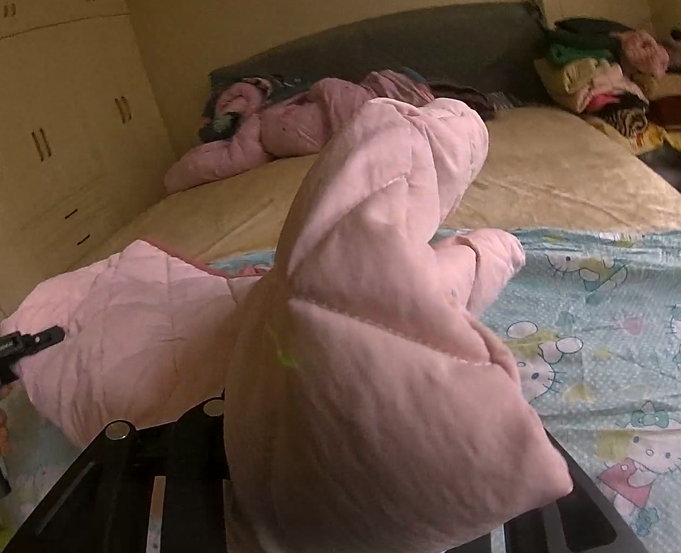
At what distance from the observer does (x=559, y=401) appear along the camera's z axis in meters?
0.221

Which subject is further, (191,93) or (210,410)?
(191,93)

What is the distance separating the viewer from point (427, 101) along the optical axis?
3.272 feet

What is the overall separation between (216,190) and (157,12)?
2.054 metres

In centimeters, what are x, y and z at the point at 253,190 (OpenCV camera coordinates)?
(-28.8, -28.4, 104.5)

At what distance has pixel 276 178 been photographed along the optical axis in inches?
43.30

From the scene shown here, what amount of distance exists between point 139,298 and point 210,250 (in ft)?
1.358

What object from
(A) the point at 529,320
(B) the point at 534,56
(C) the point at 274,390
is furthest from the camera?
(B) the point at 534,56

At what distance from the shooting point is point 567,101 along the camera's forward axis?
105.2cm

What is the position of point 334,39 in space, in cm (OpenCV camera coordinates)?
(-1.9, -136.5, 155.0)

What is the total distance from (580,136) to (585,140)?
0.129 feet

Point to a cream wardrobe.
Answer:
(32, 126)

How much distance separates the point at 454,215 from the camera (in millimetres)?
547

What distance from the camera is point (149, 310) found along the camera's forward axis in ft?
0.911

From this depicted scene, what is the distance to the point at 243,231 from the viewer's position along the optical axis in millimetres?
741

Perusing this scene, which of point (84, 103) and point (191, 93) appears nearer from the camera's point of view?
point (84, 103)

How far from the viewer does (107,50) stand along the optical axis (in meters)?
1.628

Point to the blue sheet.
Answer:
(651,341)

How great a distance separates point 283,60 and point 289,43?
0.136 m

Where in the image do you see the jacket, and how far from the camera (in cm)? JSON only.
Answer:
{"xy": [382, 341], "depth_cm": 6.5}
